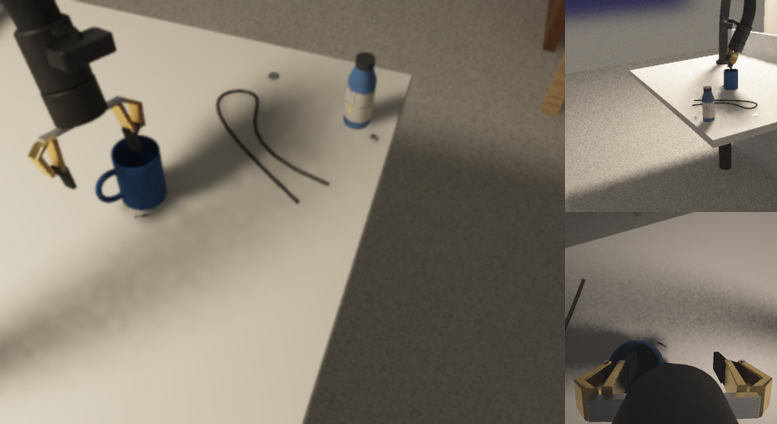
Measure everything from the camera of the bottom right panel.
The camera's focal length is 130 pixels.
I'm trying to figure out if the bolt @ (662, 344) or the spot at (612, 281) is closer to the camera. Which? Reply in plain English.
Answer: Comparing the bolt @ (662, 344) and the spot at (612, 281), the smaller distance from the camera belongs to the bolt @ (662, 344).
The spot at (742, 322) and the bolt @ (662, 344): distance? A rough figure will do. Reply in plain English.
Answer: The distance of the spot at (742, 322) from the bolt @ (662, 344) is about 19 cm.
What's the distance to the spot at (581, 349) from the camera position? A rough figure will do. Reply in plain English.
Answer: The spot at (581, 349) appears at a camera distance of 27 cm.
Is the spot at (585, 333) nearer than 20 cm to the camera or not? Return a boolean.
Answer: false
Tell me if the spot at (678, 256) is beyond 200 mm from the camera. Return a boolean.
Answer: true
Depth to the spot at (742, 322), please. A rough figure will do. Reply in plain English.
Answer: The spot at (742, 322) is at a depth of 29 cm.
